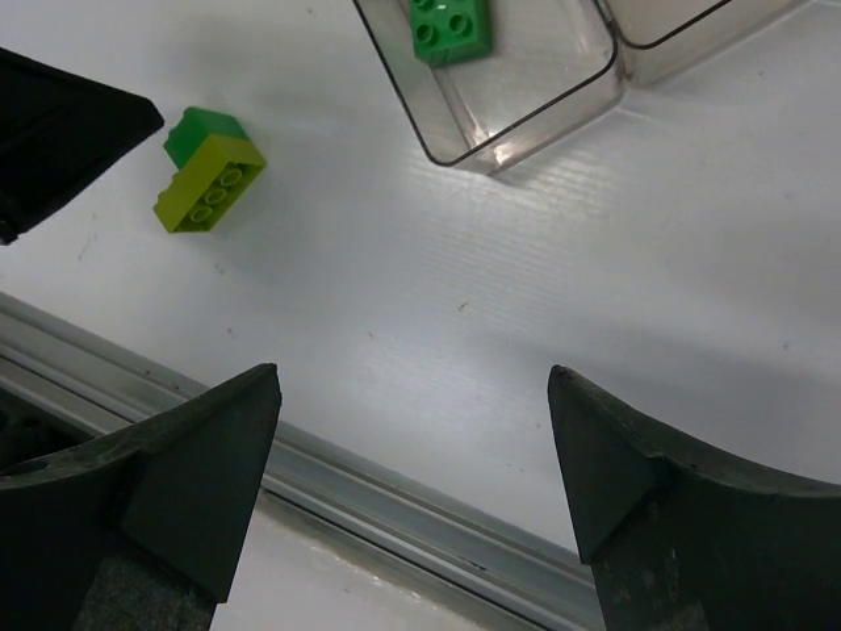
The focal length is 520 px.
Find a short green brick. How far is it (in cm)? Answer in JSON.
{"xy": [200, 124], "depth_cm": 27.6}
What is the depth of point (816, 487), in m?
0.068
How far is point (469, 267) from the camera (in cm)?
26.5
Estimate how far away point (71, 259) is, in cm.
38.0
